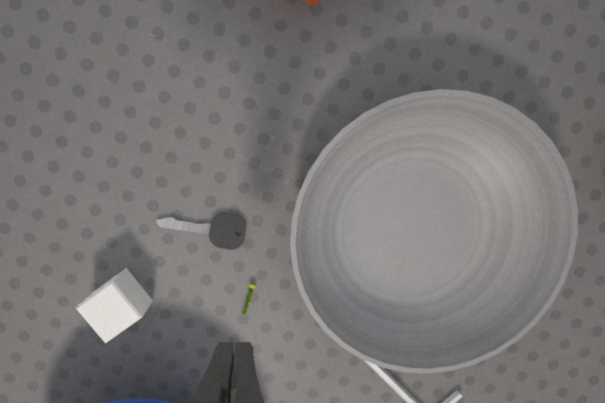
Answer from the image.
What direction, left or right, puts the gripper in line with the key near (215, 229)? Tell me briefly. Left, as far as I can tell.
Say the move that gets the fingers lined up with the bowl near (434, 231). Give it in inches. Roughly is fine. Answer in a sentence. Shift it 5 inches right and 2 inches up.
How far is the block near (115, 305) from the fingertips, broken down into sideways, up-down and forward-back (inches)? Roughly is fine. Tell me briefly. 3 inches left, 0 inches up and 2 inches forward.
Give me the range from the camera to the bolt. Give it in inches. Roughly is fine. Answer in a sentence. That's 10 inches.
